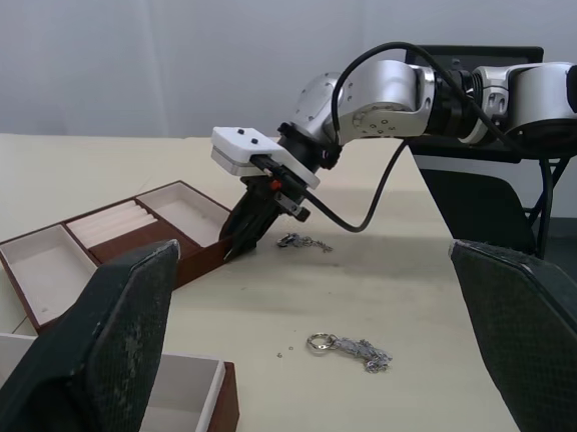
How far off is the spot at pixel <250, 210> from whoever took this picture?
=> 38.5 cm
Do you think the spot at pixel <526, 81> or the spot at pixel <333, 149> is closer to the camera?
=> the spot at pixel <526, 81>
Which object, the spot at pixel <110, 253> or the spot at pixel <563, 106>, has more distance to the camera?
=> the spot at pixel <110, 253>
